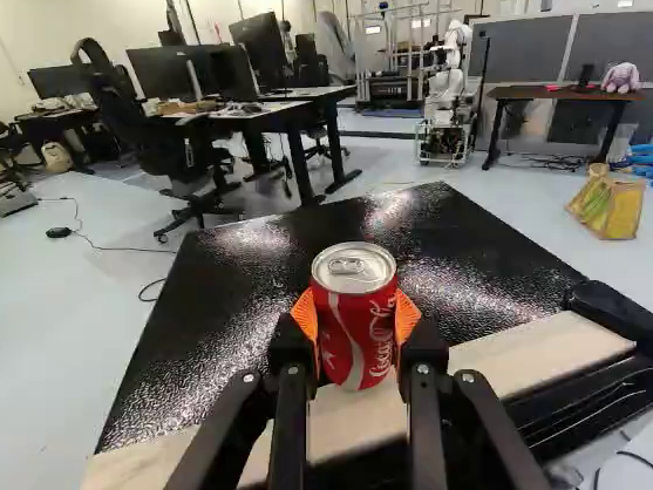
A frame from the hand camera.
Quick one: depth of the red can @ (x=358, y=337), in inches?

7.0 in.

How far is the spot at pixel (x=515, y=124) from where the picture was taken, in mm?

2709 mm.

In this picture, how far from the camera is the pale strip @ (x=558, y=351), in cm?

20.8 cm.

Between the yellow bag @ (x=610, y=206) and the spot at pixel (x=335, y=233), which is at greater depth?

The yellow bag @ (x=610, y=206).

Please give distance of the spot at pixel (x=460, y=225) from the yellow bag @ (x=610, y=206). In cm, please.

180.8 cm.

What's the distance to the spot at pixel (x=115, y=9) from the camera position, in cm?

470.7 cm.

